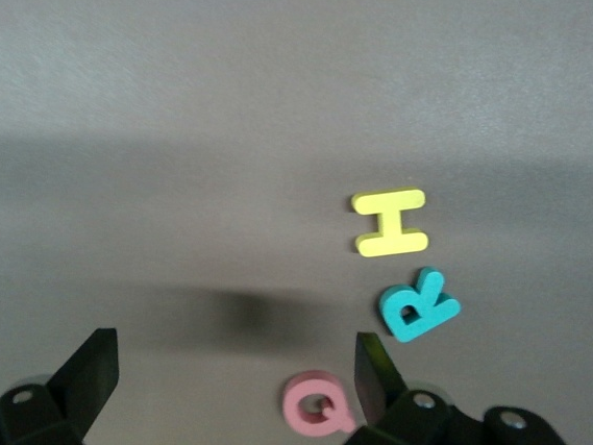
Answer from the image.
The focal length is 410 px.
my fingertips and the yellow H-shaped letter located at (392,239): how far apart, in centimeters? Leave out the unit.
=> 8.6
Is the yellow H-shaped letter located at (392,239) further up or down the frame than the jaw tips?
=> up
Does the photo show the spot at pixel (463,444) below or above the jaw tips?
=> below
